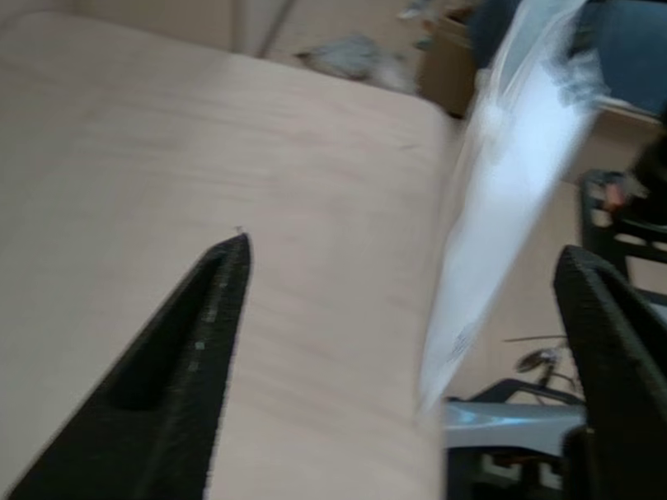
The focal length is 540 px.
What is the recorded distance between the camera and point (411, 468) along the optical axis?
0.24 metres

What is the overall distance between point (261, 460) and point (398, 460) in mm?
63

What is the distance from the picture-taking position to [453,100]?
157.6cm

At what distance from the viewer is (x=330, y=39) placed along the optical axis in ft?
5.80

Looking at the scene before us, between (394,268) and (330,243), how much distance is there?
0.141 ft

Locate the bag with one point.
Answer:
[500, 183]

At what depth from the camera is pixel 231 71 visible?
1.432 feet

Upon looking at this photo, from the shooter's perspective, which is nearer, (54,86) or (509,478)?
(54,86)

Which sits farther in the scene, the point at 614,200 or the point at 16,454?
the point at 614,200

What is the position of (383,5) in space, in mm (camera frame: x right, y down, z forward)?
(182, -885, 1967)

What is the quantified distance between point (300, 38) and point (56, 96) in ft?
4.85

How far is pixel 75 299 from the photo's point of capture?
0.941 ft

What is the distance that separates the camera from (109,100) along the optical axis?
392 millimetres

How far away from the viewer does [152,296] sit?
294mm

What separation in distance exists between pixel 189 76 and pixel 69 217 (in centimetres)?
16.0

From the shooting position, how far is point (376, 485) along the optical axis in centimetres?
23.6

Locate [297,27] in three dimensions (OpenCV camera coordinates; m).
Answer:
(-0.119, -0.729, 1.795)

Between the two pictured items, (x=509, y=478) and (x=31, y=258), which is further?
(x=509, y=478)
